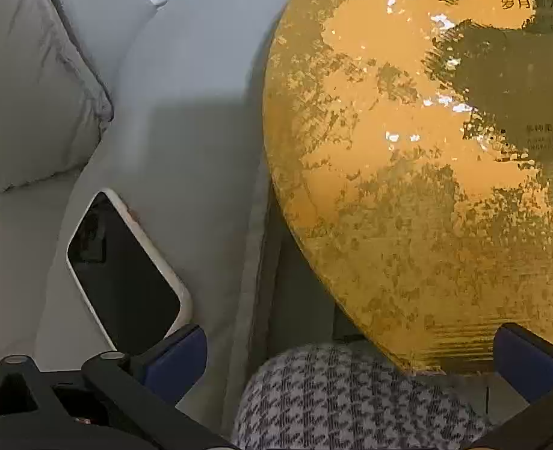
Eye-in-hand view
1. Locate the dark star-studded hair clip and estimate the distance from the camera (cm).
not visible
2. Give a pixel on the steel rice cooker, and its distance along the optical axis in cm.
steel rice cooker not visible
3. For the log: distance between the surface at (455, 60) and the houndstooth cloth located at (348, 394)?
17.8 cm
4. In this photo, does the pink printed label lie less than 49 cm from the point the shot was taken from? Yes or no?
not visible
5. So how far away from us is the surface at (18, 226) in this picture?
55.4 cm
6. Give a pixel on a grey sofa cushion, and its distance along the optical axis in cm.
(192, 99), 37.0 cm
